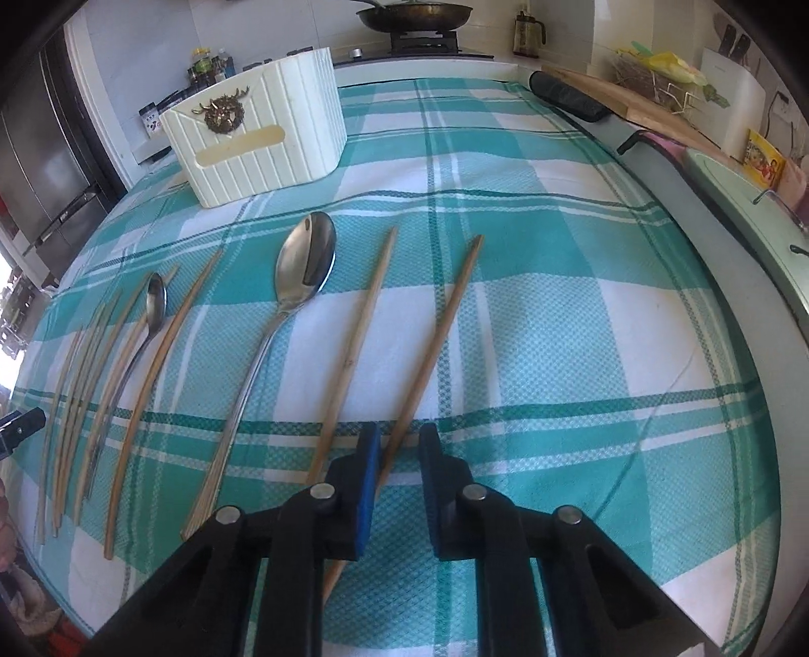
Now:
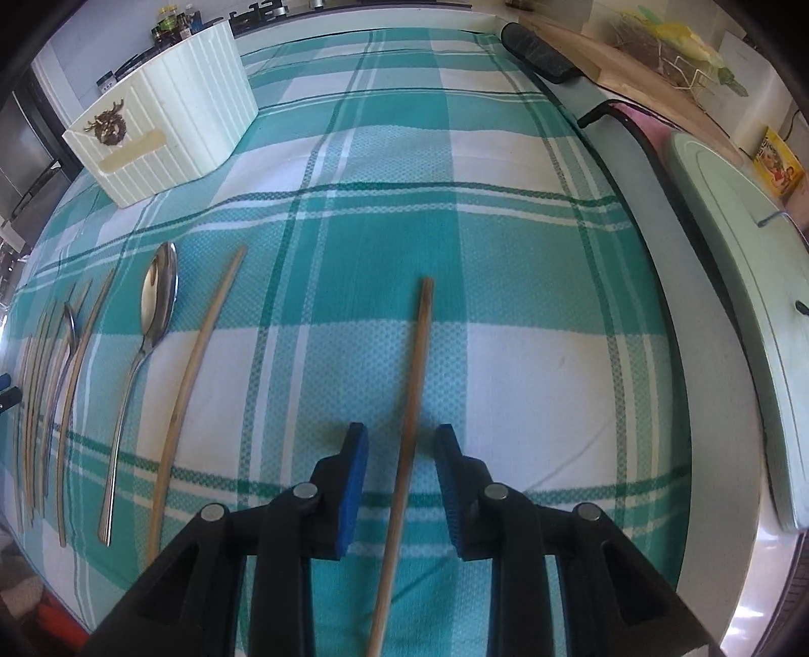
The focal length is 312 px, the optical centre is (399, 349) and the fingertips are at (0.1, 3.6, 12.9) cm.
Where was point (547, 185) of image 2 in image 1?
[608, 197]
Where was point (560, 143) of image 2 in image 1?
[606, 168]
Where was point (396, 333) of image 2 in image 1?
[555, 282]
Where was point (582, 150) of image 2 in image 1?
[623, 172]
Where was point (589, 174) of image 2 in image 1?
[633, 188]
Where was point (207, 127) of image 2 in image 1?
[324, 134]
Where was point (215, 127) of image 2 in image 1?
[329, 137]
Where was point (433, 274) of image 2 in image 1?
[562, 248]
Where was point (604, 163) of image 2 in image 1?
[640, 180]
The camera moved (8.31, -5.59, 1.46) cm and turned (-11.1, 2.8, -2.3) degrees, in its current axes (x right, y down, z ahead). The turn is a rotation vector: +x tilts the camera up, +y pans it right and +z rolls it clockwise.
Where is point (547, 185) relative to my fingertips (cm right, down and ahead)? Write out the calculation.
Match in image 1: (608, 197)
Lens distortion: too large to triangulate
Depth by eye ≈ 16.9 cm
Right of the camera ≈ 9.9 cm
Down from the camera ≈ -10.9 cm
From the fingertips = (right, down, depth) − fingertips = (9.9, -10.9, 16.9) − (0.1, 3.6, 12.9) = (9.8, -14.5, 4.0) cm
Is that point where the fingertips would close? no
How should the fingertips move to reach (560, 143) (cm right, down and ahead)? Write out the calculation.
Match in image 1: (606, 168)
Lens distortion: too large to triangulate
Depth by eye ≈ 18.2 cm
Right of the camera ≈ 12.8 cm
Down from the camera ≈ -16.3 cm
From the fingertips = (right, down, depth) − fingertips = (12.8, -16.3, 18.2) − (0.1, 3.6, 12.9) = (12.7, -19.9, 5.3) cm
Is that point where the fingertips would close? no
